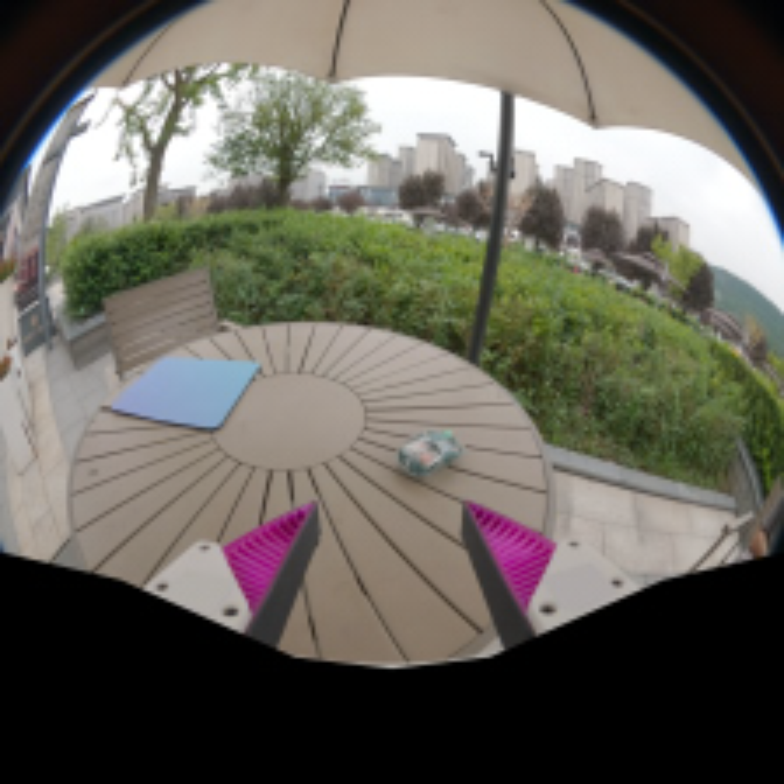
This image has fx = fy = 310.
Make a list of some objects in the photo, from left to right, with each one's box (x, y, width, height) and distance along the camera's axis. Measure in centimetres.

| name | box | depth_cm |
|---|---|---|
| wooden slatted chair | [105, 270, 133, 108] | 83.0 |
| blue laptop | [112, 357, 147, 73] | 45.4 |

